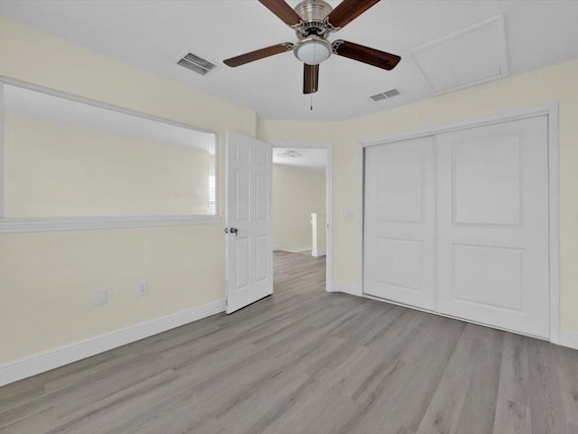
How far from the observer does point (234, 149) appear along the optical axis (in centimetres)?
310

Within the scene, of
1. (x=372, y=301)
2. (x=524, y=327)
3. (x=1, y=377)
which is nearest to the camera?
(x=1, y=377)

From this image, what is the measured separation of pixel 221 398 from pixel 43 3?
8.83ft

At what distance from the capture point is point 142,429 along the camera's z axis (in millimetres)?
1472

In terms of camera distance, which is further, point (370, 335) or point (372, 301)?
point (372, 301)

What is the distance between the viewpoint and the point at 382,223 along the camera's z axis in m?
3.45

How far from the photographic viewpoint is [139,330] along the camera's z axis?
2.54m

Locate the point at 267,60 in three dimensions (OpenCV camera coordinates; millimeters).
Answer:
(-170, -1305, 2294)

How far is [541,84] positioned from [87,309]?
4.24 meters

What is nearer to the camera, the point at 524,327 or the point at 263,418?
the point at 263,418

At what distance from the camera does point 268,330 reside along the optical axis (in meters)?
2.62

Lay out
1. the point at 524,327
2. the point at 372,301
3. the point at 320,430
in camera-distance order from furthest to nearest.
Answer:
the point at 372,301 > the point at 524,327 > the point at 320,430

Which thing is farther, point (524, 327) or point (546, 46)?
point (524, 327)

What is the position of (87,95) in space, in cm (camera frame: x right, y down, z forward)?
(-160, -97, 227)

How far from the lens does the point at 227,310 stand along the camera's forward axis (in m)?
3.02

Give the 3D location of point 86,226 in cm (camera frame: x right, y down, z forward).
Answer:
(-161, 7, 227)

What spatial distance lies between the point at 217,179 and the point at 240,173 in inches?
10.2

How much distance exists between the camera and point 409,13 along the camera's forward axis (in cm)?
170

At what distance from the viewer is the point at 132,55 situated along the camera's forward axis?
232 cm

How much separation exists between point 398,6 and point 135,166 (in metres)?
2.67

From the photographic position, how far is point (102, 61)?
2.32 metres

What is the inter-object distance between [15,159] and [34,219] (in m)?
0.49

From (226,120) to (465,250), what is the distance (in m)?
2.97
